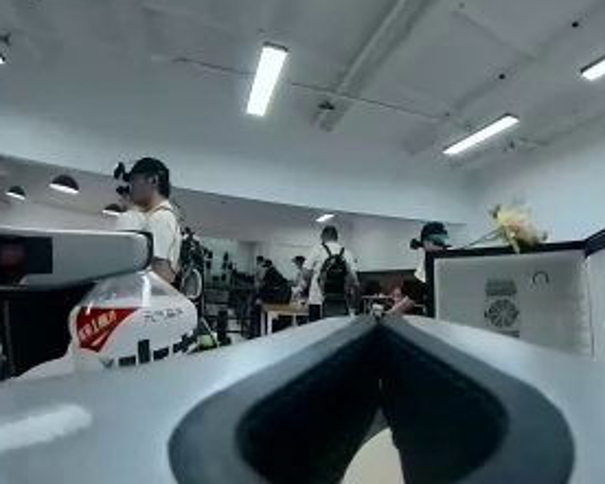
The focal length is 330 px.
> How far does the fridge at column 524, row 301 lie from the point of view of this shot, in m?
Roughly 0.842 metres.
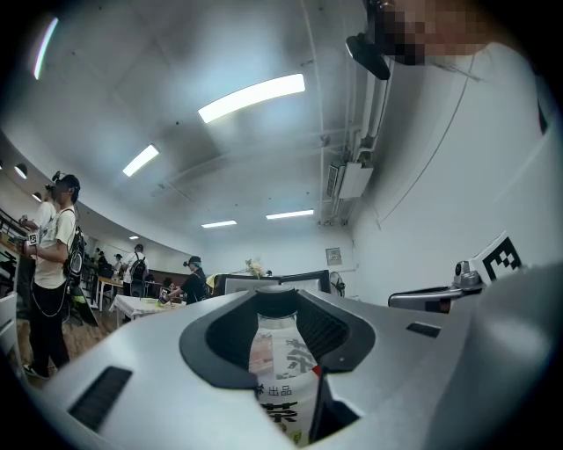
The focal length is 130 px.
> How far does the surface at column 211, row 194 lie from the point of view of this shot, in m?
Roughly 3.451 metres.
